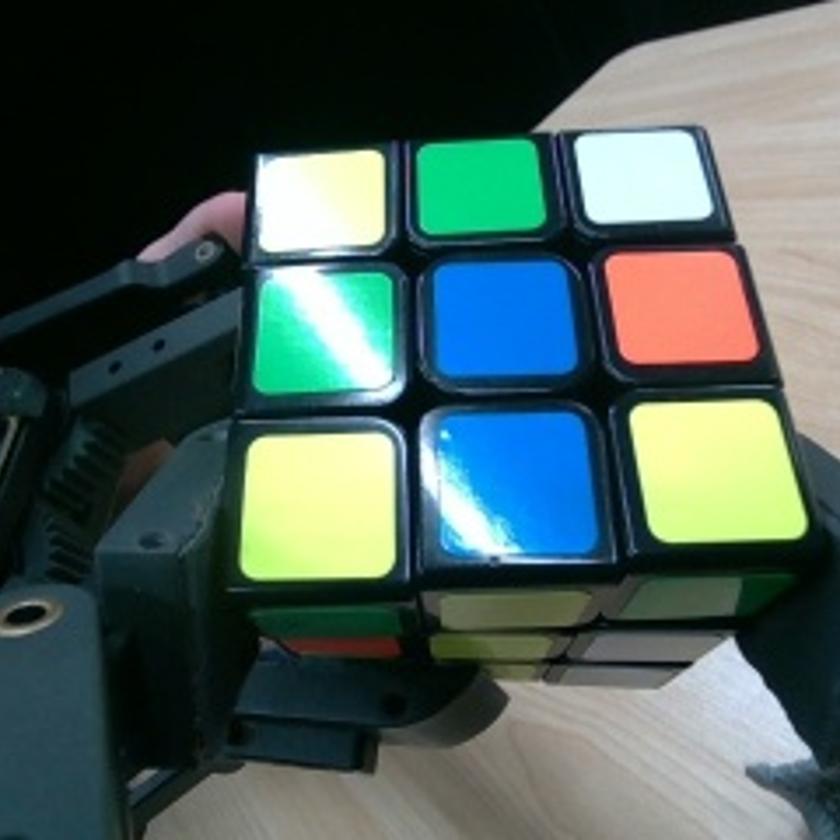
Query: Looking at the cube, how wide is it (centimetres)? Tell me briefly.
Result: Around 1.6 cm, I'd say.
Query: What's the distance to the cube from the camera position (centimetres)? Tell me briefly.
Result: It's 7.8 cm away.
